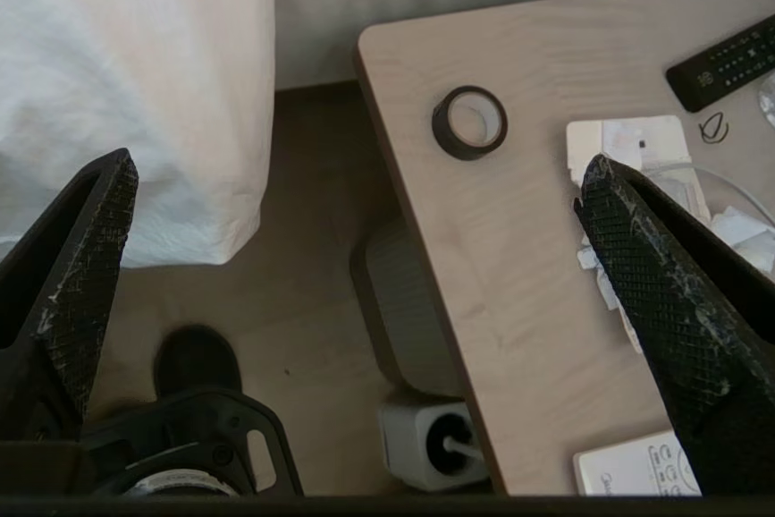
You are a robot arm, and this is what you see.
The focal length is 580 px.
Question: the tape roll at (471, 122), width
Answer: Roughly 5.5 cm

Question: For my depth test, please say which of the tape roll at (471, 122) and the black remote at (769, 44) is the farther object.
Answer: The black remote

